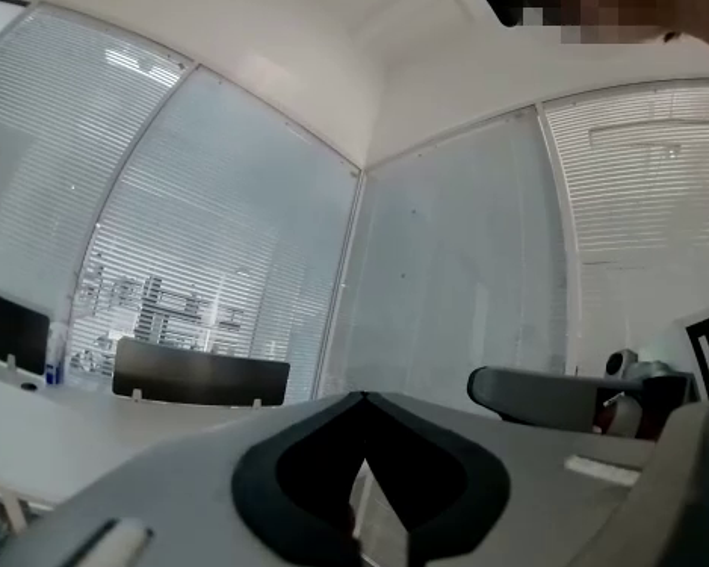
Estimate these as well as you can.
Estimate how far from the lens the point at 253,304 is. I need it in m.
1.024 m
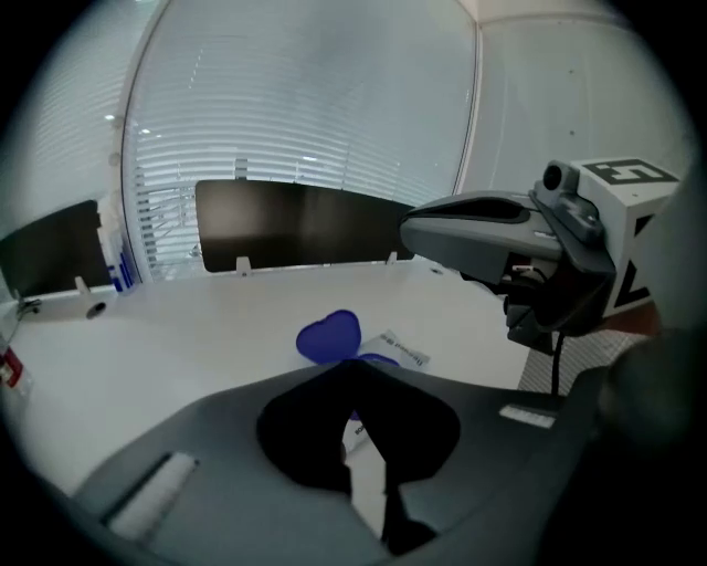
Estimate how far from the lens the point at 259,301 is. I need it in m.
0.335 m
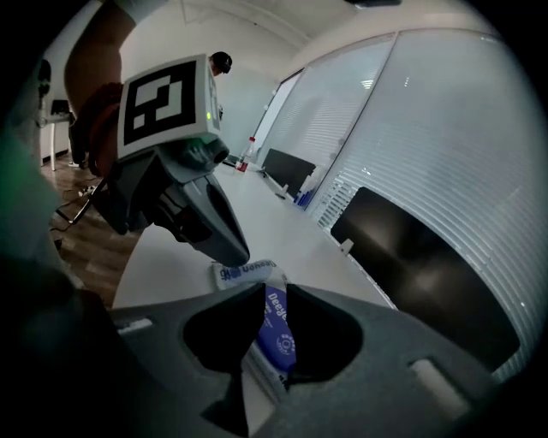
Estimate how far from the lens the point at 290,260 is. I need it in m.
0.284 m
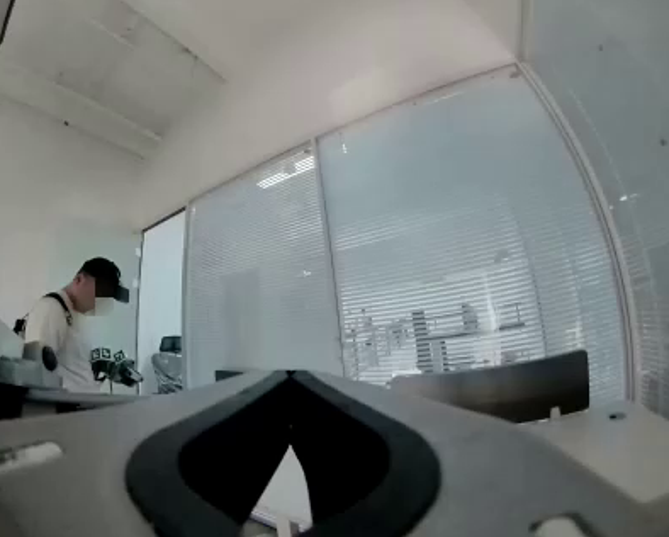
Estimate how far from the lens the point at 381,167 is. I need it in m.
1.208 m
